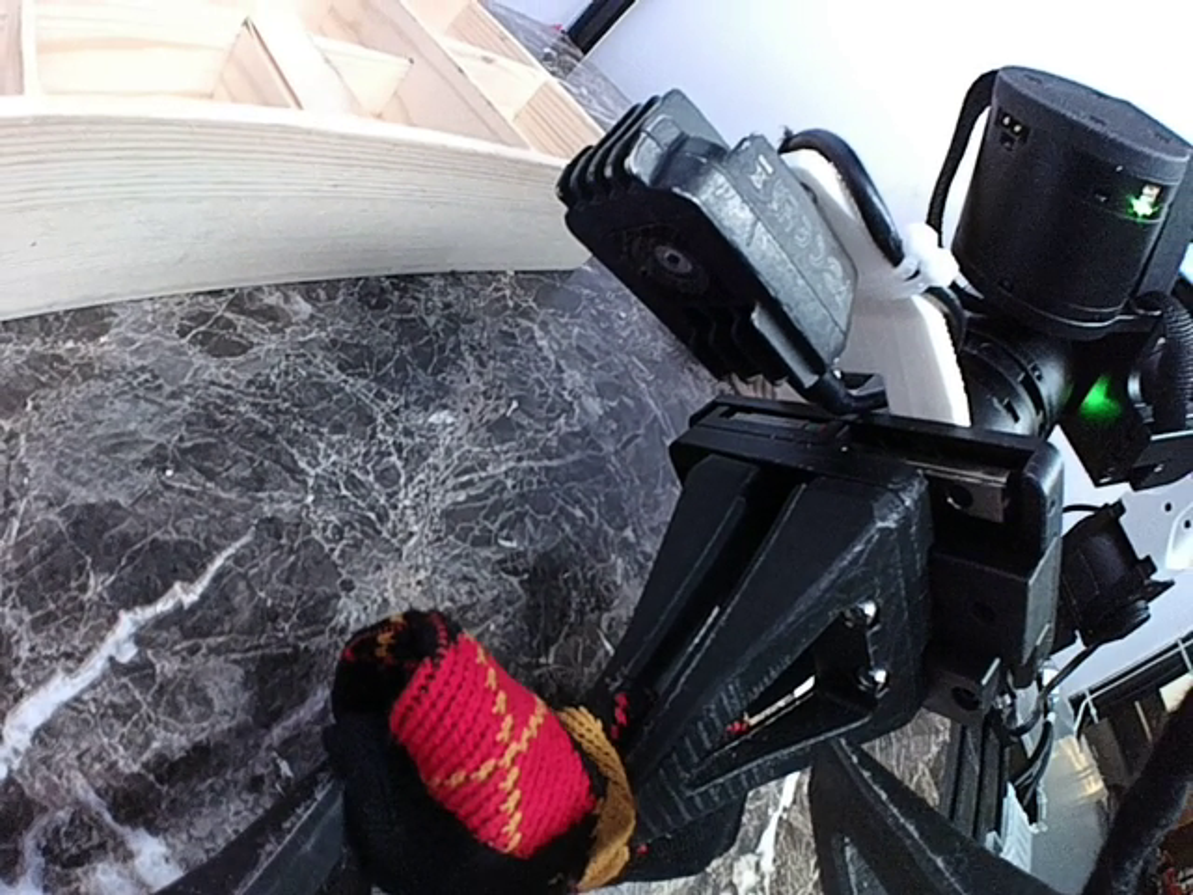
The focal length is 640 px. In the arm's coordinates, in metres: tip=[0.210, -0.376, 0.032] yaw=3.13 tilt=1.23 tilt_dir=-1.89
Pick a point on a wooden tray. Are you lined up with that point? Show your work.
Wooden tray: pixel (196, 144)
Where the gripper would land, going straight down: (587, 789)
Offset right in the image: about -0.103 m
Offset up in the image: about 0.096 m
Image right, in the arm's axes = (cos(yaw), sin(yaw)) = (cos(3.13), sin(3.13)) = (-1.000, 0.012)
Image up, in the arm's axes = (-sin(yaw), cos(yaw)) = (-0.012, -1.000)
Move = offset right * image right + offset up * image up = -0.103 * (-1.000, 0.012) + 0.096 * (-0.012, -1.000) = (0.102, -0.097) m
Goal = tip + move = (0.210, -0.376) + (0.102, -0.097) = (0.312, -0.473) m
Distance to move = sqrt(0.102^2 + (-0.097)^2) = 0.141 m
Lined up (within 0.02 m)? 0.141 >= 0.02, so no
